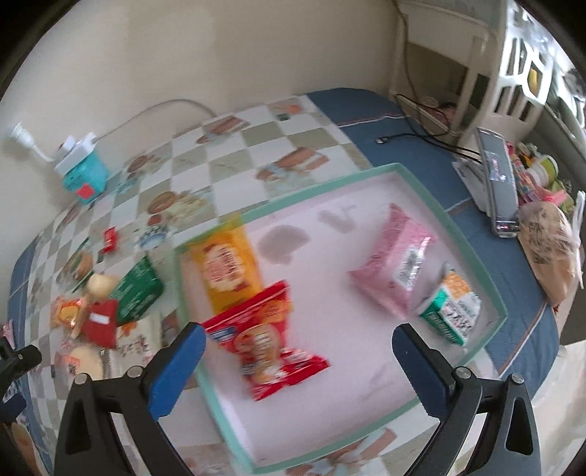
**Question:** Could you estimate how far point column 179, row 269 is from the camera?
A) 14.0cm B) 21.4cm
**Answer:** B

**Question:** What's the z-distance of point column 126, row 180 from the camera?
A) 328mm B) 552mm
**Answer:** A

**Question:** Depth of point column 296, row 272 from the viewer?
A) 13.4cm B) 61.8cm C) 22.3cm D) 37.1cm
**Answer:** C

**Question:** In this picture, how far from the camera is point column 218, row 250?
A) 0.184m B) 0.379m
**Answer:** A

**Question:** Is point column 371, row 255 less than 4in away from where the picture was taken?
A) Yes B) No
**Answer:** B

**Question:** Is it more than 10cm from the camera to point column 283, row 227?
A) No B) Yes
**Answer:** B

